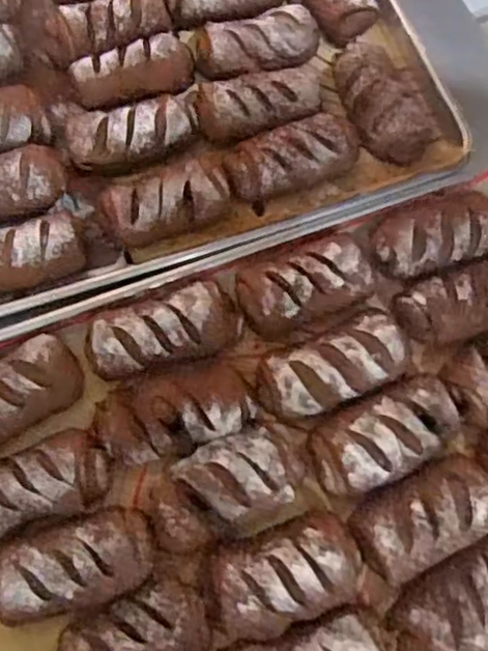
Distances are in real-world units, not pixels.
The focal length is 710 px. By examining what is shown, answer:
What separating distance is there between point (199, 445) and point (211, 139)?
9.77 inches

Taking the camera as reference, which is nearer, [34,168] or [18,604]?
[18,604]

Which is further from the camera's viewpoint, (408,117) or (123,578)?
(408,117)

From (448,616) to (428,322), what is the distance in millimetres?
198

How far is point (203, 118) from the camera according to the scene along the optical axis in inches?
23.07

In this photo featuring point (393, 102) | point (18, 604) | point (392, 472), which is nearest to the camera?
point (18, 604)

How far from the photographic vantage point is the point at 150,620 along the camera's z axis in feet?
1.66

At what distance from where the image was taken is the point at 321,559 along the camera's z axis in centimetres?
52.0

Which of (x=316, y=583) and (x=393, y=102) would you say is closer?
(x=316, y=583)

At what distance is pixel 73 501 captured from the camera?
1.672 ft

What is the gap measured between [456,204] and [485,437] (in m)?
0.18

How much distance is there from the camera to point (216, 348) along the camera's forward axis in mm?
550

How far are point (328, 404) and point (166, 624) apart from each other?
184mm

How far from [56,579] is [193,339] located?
18.6 cm

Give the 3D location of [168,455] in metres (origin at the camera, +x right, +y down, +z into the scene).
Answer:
(-0.057, 0.090, 0.534)

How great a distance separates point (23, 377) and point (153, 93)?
0.885ft

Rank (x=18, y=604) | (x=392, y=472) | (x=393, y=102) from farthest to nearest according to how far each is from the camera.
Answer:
(x=393, y=102)
(x=392, y=472)
(x=18, y=604)

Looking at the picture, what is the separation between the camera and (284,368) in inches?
21.54

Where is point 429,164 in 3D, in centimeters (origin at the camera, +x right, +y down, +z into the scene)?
(15.4, -13.8, 61.0)

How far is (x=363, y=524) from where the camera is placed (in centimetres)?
53.7

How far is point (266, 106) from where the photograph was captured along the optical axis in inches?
23.30

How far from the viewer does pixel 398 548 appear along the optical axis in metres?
0.53

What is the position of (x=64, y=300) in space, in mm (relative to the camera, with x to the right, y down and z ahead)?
(-140, -21, 544)
